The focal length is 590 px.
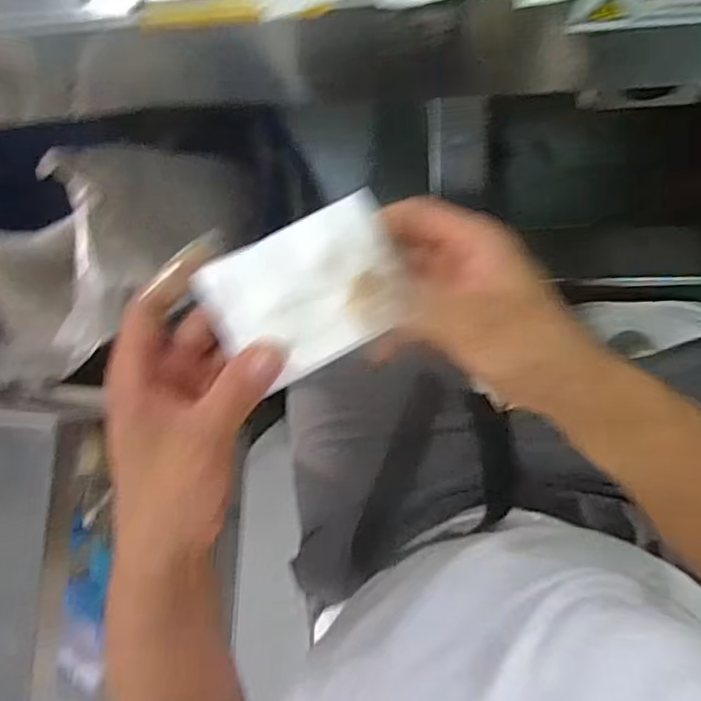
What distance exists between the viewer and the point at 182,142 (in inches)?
32.55

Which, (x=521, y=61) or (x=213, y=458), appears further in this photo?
(x=521, y=61)

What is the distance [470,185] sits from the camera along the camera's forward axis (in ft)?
3.84

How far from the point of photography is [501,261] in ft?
1.02

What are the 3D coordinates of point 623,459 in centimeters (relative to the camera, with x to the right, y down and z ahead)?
(15.7, 6.1, 35.7)

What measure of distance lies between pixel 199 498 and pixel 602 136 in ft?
4.37

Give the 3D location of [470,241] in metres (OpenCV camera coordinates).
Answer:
(0.064, -0.061, 0.320)

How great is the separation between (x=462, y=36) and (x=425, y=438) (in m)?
0.90

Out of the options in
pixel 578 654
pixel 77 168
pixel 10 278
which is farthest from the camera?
pixel 10 278

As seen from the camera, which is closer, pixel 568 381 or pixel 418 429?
pixel 568 381

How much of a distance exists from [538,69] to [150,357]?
3.547 feet

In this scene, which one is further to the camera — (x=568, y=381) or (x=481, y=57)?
(x=481, y=57)

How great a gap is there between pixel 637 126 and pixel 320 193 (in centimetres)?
70.6

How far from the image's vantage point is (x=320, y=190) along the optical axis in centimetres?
131.1

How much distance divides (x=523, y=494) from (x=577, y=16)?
411mm

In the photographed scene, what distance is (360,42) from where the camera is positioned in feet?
3.92

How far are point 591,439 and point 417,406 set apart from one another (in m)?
0.30

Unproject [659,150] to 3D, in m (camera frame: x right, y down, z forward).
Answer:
(0.664, -0.439, 1.281)

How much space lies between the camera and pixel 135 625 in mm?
321

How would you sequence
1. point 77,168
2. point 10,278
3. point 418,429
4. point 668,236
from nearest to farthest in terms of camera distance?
point 418,429 < point 77,168 < point 10,278 < point 668,236

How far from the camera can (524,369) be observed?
32.2 centimetres

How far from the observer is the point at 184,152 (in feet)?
2.75

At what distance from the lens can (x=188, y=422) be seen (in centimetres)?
30.1
